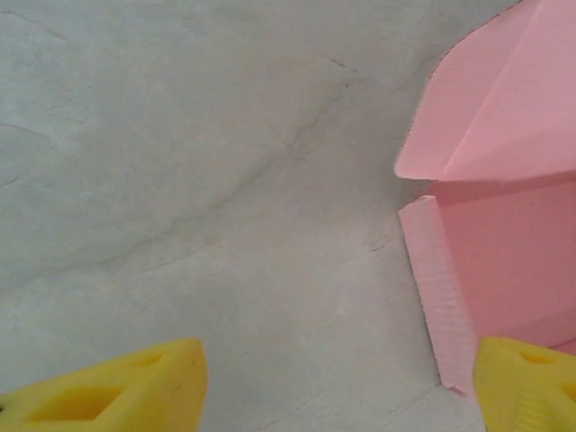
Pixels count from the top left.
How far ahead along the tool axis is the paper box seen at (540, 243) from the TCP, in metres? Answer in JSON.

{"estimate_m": 0.161}

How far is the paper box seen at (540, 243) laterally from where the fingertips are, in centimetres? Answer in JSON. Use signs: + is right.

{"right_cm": 13.1}

